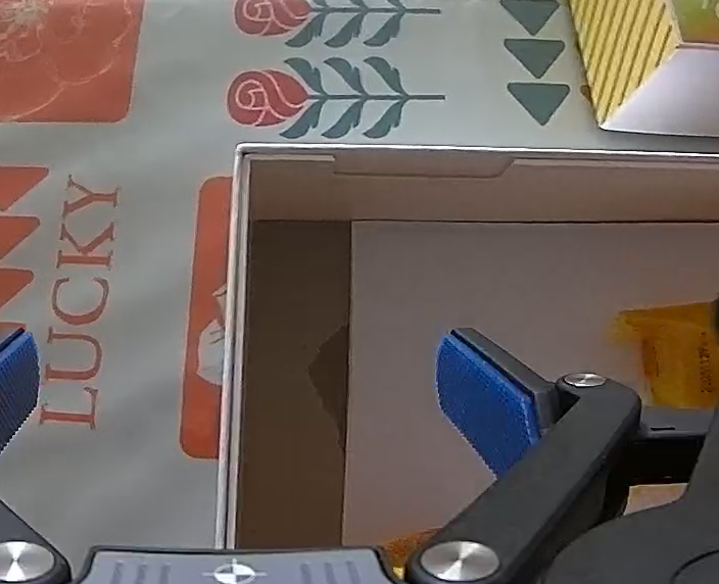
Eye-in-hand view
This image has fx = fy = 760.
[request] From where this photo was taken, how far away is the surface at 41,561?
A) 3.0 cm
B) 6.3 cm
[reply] B
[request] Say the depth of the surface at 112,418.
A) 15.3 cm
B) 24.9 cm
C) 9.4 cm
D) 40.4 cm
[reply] B
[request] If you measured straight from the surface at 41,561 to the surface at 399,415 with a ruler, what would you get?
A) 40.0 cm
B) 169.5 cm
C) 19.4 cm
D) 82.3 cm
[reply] C
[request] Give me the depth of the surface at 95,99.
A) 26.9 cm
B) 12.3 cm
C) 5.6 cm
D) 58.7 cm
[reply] A
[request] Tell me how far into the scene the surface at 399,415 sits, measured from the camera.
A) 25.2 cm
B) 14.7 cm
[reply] A
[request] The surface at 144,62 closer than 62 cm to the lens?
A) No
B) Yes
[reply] B
